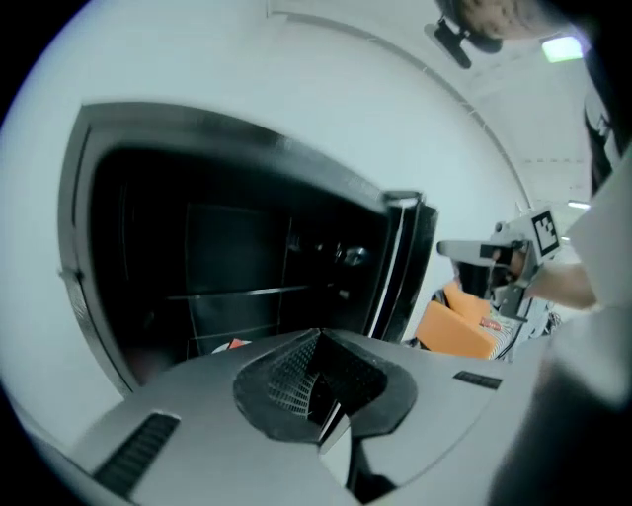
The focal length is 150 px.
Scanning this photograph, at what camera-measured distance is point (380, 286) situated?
0.793 feet

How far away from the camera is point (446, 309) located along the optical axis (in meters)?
0.944

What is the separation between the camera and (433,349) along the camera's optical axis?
976 millimetres

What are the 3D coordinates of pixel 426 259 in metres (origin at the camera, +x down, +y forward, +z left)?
(0.011, 0.211, -0.173)

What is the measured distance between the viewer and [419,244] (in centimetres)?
20.9

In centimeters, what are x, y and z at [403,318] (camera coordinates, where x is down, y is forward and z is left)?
(11.9, 23.3, -15.1)

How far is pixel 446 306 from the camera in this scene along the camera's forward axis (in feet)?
3.250

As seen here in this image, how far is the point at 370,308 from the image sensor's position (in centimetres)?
25.4

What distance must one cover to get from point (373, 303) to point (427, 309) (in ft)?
4.144

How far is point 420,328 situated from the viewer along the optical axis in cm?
112.6

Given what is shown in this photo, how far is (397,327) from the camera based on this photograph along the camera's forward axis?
238mm

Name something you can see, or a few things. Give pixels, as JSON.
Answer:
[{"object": "orange chair", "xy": [459, 327]}]
